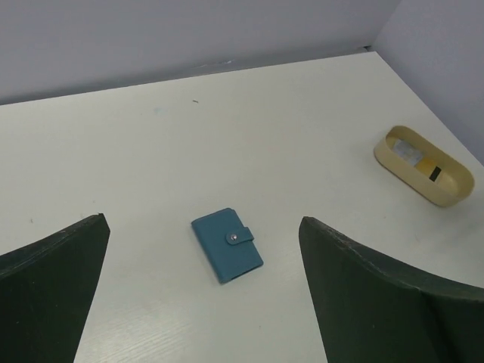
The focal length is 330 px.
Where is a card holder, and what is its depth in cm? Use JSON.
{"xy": [224, 237], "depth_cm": 50.9}
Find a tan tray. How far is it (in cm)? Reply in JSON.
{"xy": [445, 190], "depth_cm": 61.4}
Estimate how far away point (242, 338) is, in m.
0.450
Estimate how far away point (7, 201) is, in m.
0.487
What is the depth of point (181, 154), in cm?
59.3
